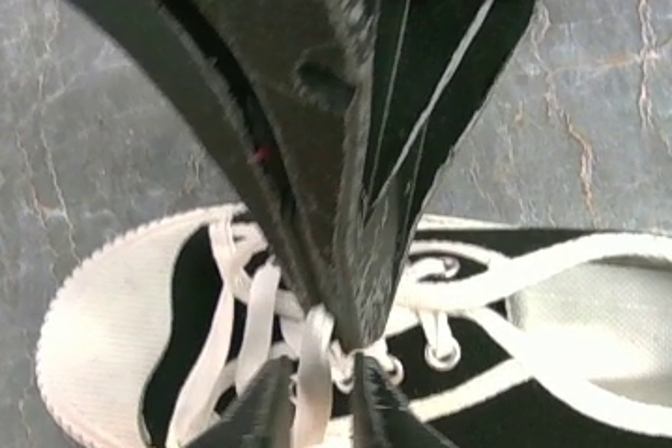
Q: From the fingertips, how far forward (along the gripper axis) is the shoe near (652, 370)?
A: It's 38 millimeters.
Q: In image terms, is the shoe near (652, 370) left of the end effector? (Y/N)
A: N.
